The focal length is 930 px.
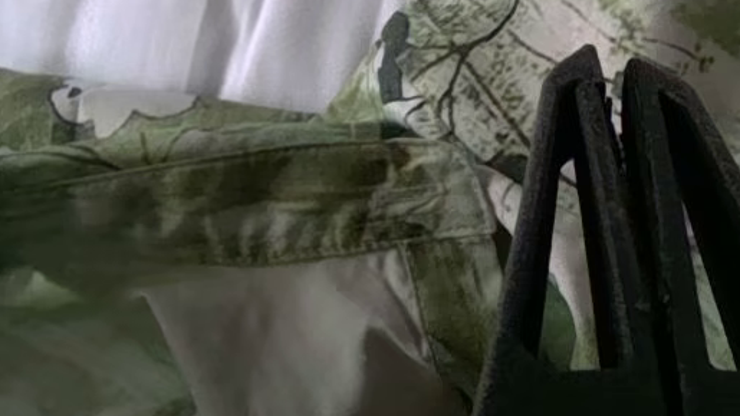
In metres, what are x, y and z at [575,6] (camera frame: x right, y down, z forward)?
(0.057, -0.056, 0.251)

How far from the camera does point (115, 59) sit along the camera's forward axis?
0.353 meters

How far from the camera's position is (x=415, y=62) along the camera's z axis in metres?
0.273

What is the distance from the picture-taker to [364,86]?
291mm

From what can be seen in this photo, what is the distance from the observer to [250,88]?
1.077 ft

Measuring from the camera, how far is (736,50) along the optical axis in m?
0.232

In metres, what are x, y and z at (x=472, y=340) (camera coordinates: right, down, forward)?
(0.029, 0.037, 0.265)

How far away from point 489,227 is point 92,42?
0.175m

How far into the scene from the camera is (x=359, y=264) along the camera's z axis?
0.888 ft

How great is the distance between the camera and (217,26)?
33.3 cm

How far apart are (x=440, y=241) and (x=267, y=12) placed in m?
0.111

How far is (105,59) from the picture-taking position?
13.95 inches

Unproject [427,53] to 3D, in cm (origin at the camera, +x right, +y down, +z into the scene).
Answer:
(1.7, -4.6, 27.2)

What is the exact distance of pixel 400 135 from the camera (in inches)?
10.48
